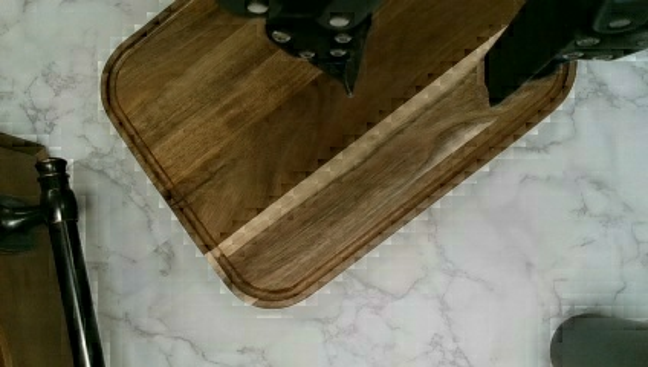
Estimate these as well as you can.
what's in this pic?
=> A wooden board with rounded corners lies on a white marble-patterned surface, with black gripper fingers reaching in from the top.
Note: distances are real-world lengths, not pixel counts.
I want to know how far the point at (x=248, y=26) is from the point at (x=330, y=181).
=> 16.9 cm
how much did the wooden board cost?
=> Can't tell the price from a photo.
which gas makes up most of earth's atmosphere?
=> Nitrogen, at about 78%.
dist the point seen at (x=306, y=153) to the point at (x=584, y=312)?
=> 28.4 cm
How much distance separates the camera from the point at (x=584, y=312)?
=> 41.5 cm
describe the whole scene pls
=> A brown wooden board with a lighter stripe and a groove around its edge sits at an angle on a white, grey-veined marble-look surface. Black gripper fingers with metal screws come in from the top. At the left edge there's a dark, shiny metal bar by another brown wooden item, and a dark grey rounded object is partly visible at the bottom right.
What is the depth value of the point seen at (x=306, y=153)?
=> 43.8 cm
